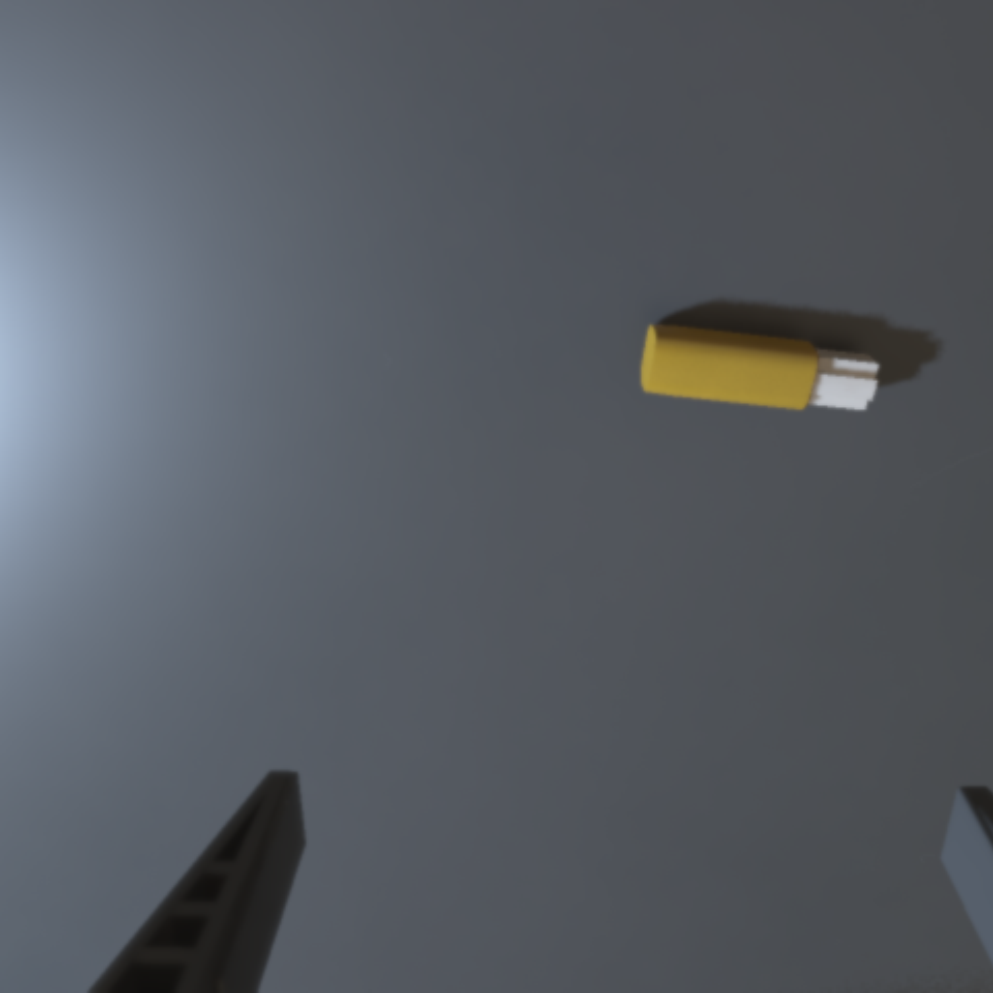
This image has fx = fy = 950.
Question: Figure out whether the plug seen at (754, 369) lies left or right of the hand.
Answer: Right.

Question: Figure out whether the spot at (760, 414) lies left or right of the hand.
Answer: Right.

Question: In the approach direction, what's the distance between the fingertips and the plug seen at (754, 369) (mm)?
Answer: 108 mm.

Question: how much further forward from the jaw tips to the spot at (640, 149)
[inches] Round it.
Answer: 5 in.

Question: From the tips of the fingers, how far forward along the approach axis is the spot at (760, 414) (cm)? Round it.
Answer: 12 cm.

